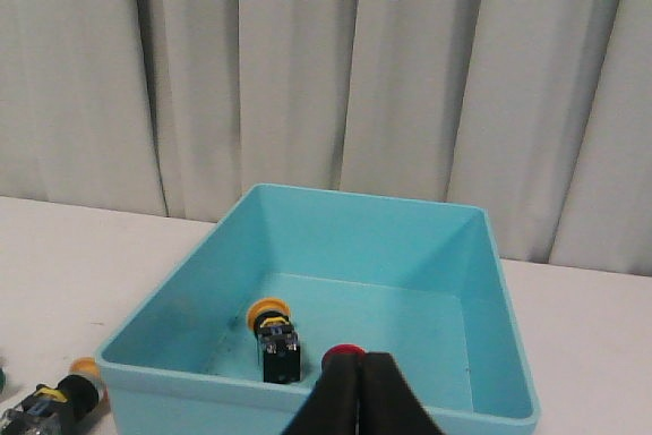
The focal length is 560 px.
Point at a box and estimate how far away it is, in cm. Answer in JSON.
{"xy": [399, 276], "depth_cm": 59.6}
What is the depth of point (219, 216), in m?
0.726
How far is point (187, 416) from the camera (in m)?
0.304
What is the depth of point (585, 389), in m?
0.478
